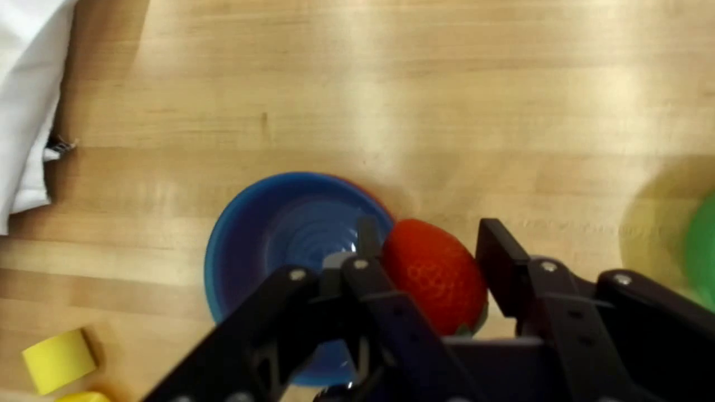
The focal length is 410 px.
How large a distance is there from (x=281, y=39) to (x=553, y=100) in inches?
7.20

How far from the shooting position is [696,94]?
232 millimetres

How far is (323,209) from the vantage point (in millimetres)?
263

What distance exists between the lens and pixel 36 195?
317 millimetres

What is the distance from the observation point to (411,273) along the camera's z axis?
0.475 ft

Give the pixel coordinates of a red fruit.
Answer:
[438, 276]

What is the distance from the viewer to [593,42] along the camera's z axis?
243 millimetres

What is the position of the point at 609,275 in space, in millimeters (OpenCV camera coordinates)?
(73, 22, 119)

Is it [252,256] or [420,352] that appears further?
[252,256]

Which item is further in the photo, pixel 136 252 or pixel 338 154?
pixel 136 252

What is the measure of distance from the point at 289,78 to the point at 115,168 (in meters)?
0.158

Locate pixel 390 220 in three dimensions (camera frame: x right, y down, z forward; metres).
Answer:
(0.017, 0.011, 0.219)

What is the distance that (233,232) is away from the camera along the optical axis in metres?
0.241

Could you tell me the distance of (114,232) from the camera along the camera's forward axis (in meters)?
0.322

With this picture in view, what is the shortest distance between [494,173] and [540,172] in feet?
0.090

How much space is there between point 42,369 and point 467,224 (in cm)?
31.9

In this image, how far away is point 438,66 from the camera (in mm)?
263

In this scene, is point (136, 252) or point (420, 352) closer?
point (420, 352)
